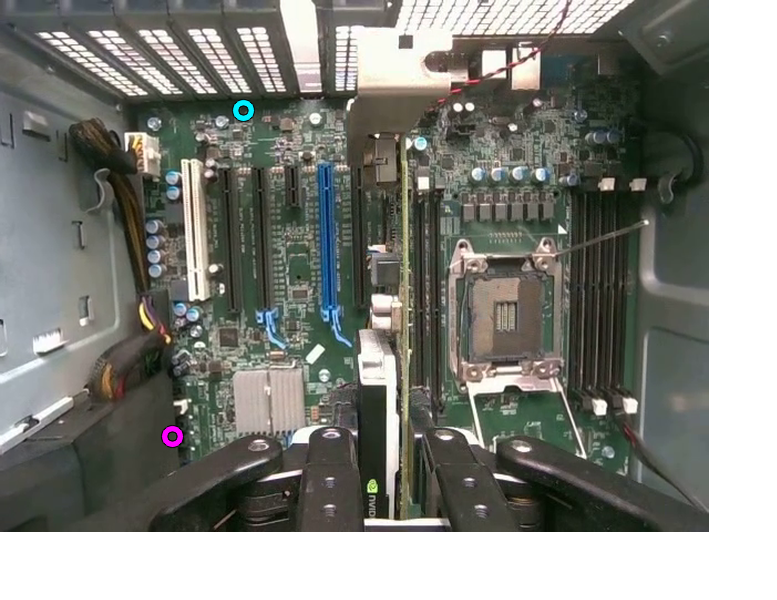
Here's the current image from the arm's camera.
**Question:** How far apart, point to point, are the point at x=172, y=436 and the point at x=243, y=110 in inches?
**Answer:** I get 8.1 inches.

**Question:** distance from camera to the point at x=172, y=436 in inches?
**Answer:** 10.3 inches or so.

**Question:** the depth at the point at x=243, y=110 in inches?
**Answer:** I'd say 10.7 inches.

